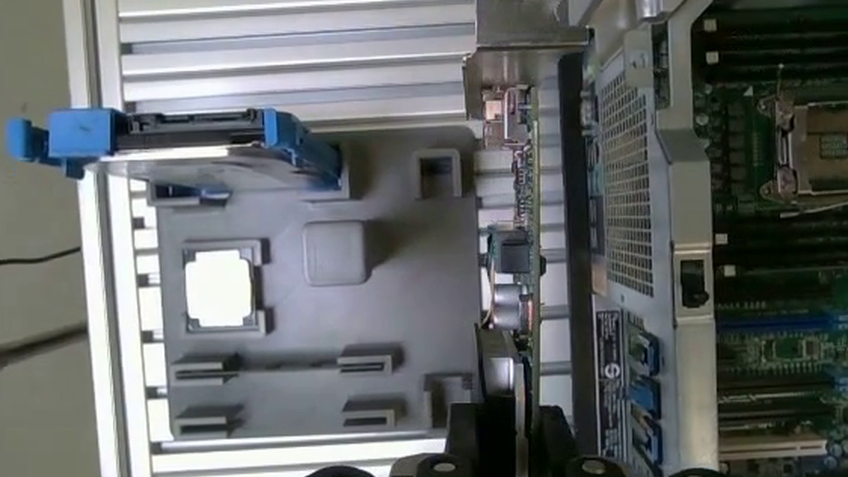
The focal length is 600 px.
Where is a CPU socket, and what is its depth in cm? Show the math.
Pixel: (836, 142)
Endpoints: (830, 92), (835, 202)
Size in the image = sqrt((835 - 830)**2 + (202 - 92)**2) = 110 px
True size ~ 7.2 cm
Distance from the camera = focal length * true size / size in the image = 600 * 7.2 / 110 = 39.3 cm
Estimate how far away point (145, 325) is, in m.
0.411
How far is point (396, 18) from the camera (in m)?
0.406
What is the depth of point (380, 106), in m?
0.408
